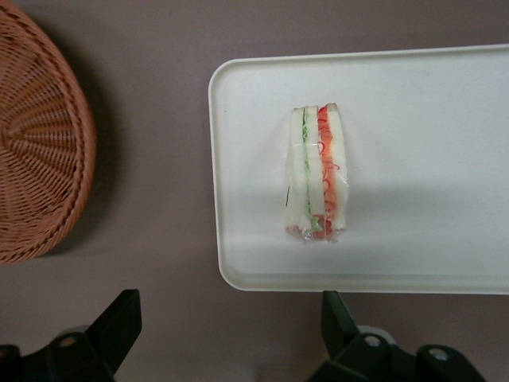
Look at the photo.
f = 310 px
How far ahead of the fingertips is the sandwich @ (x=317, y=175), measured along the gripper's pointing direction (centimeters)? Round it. 12
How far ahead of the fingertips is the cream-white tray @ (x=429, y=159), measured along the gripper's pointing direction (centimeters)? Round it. 18
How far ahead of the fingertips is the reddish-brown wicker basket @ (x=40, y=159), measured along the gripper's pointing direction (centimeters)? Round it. 21
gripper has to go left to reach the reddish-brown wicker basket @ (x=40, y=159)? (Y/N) Y
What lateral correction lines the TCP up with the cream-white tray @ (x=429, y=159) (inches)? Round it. right: 8
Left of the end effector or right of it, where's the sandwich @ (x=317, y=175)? right
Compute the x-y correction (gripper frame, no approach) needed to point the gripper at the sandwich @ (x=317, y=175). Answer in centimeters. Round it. right: 7 and up: 5
